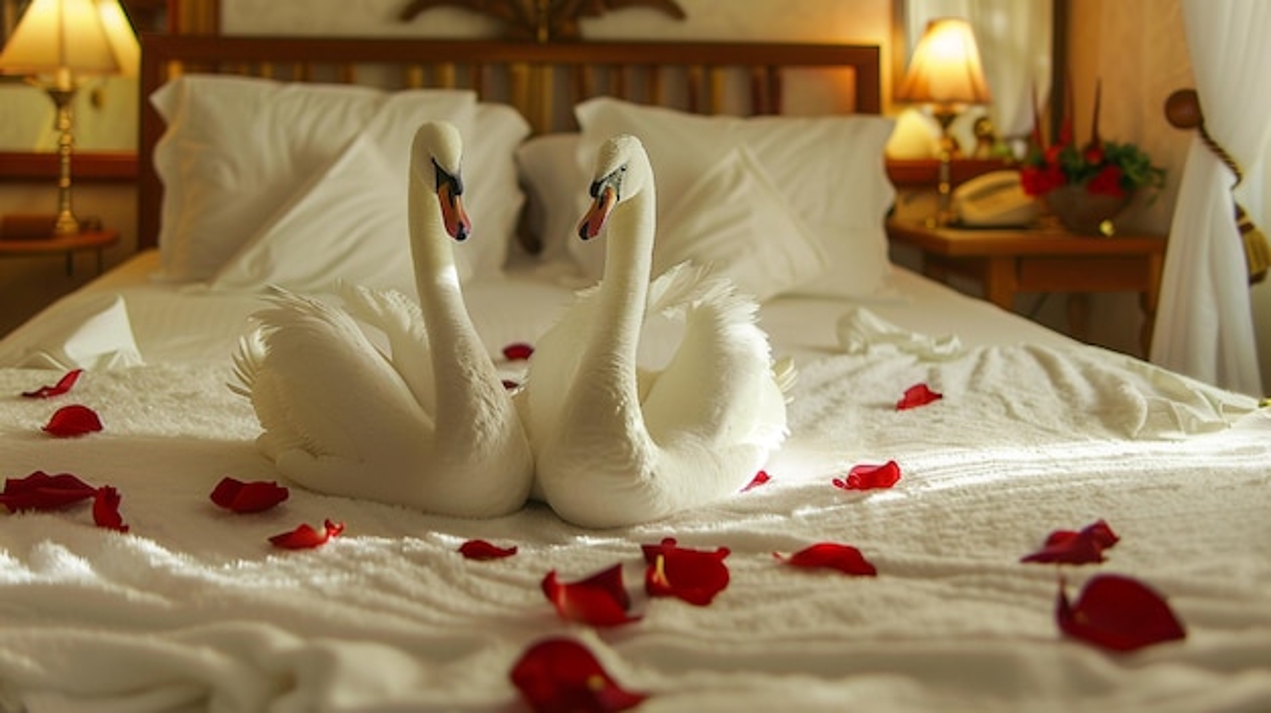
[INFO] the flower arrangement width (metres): 0.30
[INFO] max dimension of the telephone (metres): 0.18
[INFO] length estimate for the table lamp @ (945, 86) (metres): 0.45
